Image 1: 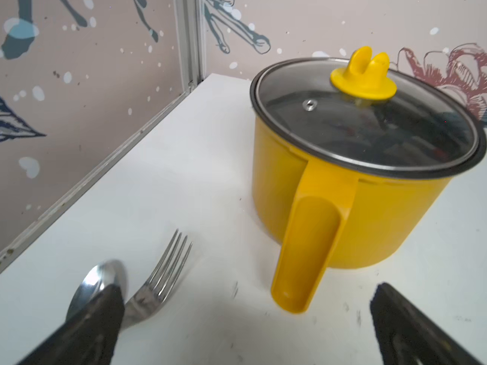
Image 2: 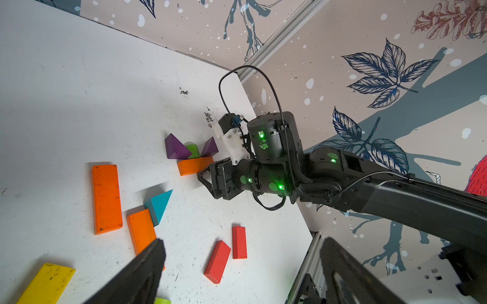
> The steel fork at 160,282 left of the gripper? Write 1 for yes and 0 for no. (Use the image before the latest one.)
1
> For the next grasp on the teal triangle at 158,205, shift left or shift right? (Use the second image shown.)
left
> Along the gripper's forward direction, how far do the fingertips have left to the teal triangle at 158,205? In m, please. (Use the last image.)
0.143
